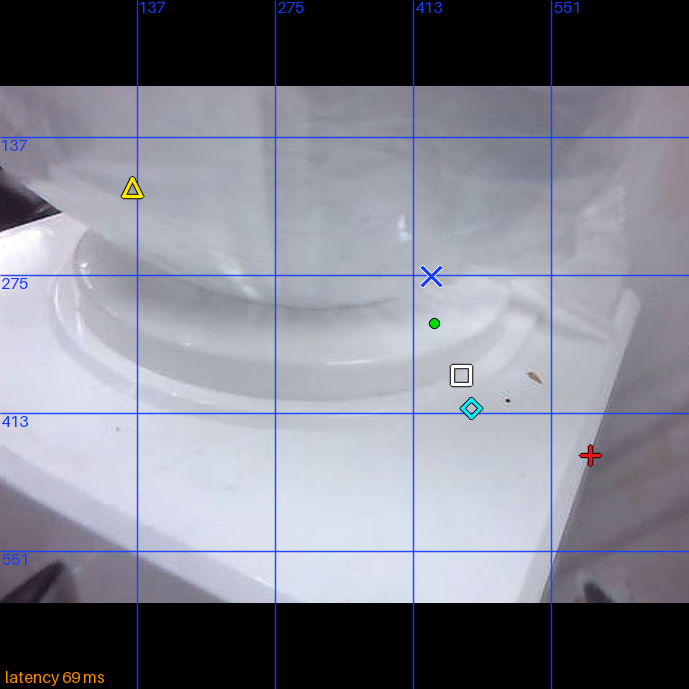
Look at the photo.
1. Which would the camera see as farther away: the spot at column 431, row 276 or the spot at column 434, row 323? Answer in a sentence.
Of the spot at column 431, row 276 and the spot at column 434, row 323, the more remote from the camera is the spot at column 434, row 323.
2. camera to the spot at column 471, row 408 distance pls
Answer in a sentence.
The spot at column 471, row 408 sits 24.0 centimeters from the camera.
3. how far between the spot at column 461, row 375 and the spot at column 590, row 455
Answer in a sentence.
The 3D distance between the spot at column 461, row 375 and the spot at column 590, row 455 comes to 5.6 centimeters.
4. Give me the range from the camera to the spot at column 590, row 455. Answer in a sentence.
The spot at column 590, row 455 is at a depth of 23.2 centimeters.
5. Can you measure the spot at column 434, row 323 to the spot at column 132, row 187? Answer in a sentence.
The distance from the spot at column 434, row 323 to the spot at column 132, row 187 is 12.1 centimeters.
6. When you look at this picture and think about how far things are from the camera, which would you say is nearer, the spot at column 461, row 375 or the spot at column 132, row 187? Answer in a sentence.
Of the spot at column 461, row 375 and the spot at column 132, row 187, nearest the camera position is the spot at column 132, row 187.
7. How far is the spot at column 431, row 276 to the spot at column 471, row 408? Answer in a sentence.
The direct distance between the spot at column 431, row 276 and the spot at column 471, row 408 works out to 5.6 centimeters.
